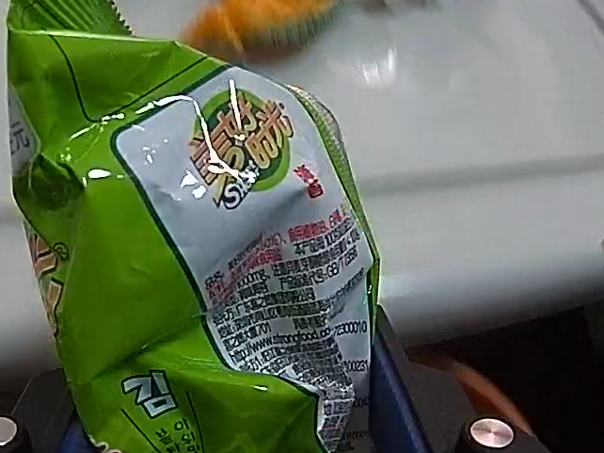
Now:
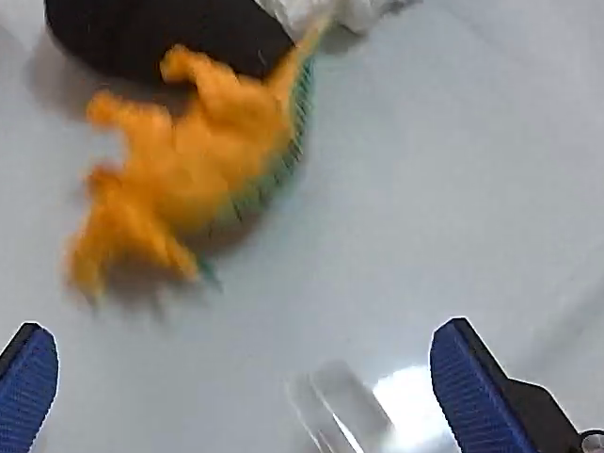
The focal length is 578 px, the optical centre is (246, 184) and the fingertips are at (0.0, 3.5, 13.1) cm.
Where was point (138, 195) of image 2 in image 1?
[227, 15]
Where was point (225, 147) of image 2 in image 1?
[278, 6]
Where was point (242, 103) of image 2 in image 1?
out of view
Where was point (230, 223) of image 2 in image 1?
[268, 44]
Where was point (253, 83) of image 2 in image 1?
out of view
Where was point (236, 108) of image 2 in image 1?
out of view
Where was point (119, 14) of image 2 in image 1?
out of view
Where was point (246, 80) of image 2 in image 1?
out of view
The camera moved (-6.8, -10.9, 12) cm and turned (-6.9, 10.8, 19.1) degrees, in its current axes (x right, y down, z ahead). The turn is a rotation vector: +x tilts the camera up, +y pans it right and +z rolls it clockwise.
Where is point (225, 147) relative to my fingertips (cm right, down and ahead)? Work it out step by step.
Same point in image 1: (278, 6)
Lens distortion: small
With the camera's turn undone = (278, 6) rotated by (6.9, -10.8, -19.1) degrees = (93, -58)
Parallax in y = -58 - 147 = -205 px
Pixels from centre = -58 - 184 = -242 px
Depth = (focal length · move down - pixels from centre · move ahead) / parallax = (578 · (-10.9) - (-242) · 12) / (-205) = (-6300.2 - (-2904)) / (-205) = -3396.2 / (-205) = 16.6 cm
Right of the camera = (x - centre x) · depth / focal length = (225 - 246) · 16.6 / 578 = -0.6 cm
Down from the camera = (y - centre y) · depth / focal length = (147 - 184) · 16.6 / 578 = -1.1 cm
From the fingertips = (right, down, depth) - fingertips = (-0.6, -1.1, 16.6) - (0.0, 3.5, 13.1) = (-0.6, -4.6, 3.5) cm
Would the fingertips close on that exact spot? no
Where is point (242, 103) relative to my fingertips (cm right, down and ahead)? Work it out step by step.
Same point in image 1: out of view, so can't triangulate
Depth by eye ≈ 16.0 cm
Right of the camera = (x - centre x) · depth / focal length = (242 - 246) · 16.0 / 578 = -0.1 cm
Down from the camera = (y - centre y) · depth / focal length = (103 - 184) · 16.0 / 578 = -2.2 cm
From the fingertips = (right, down, depth) - fingertips = (-0.1, -2.2, 16.0) - (0.0, 3.5, 13.1) = (-0.1, -5.7, 2.9) cm
Would the fingertips close on that exact spot? no
